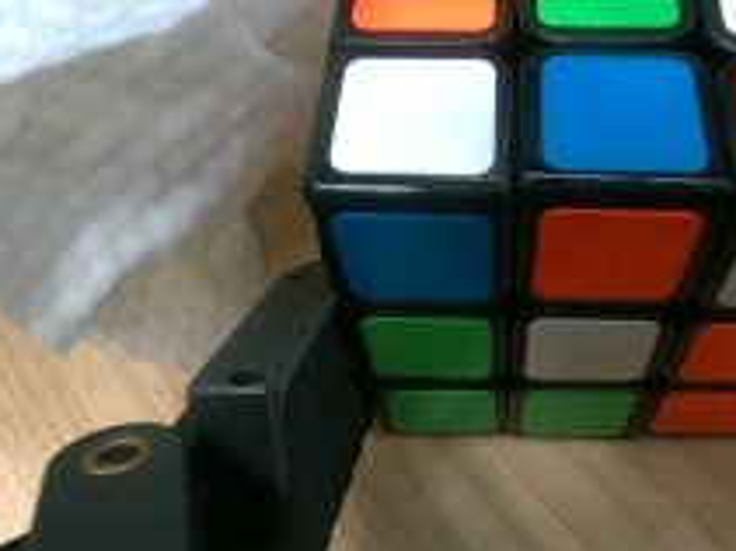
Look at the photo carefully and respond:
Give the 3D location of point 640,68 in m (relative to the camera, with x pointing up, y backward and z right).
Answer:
(0.018, -0.062, 0.023)

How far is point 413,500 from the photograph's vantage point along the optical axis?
0.108 m

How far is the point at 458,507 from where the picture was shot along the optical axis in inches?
4.18

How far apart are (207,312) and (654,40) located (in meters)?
0.066

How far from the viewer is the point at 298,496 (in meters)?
0.068

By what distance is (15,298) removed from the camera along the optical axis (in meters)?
0.089

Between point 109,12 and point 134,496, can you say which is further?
point 109,12

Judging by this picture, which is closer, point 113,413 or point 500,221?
point 500,221

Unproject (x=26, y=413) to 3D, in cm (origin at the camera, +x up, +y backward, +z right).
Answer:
(-2.1, -12.4, -5.0)

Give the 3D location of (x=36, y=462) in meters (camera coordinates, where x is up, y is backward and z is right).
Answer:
(-0.027, -0.120, -0.047)

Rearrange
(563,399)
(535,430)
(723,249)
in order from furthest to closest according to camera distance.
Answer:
(535,430)
(563,399)
(723,249)

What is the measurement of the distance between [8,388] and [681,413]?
100 millimetres

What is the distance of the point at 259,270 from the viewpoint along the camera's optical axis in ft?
0.372

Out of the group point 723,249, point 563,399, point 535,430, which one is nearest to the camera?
point 723,249

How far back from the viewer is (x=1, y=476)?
0.119 meters

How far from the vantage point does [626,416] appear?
94 millimetres

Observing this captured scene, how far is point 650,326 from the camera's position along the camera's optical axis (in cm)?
7.1

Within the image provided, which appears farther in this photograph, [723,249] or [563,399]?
[563,399]

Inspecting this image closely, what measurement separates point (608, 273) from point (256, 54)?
0.045m

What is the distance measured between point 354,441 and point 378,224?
1.30 inches

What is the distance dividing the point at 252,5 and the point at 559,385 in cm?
5.3

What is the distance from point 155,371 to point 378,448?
38 mm

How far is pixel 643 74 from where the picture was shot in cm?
6.1
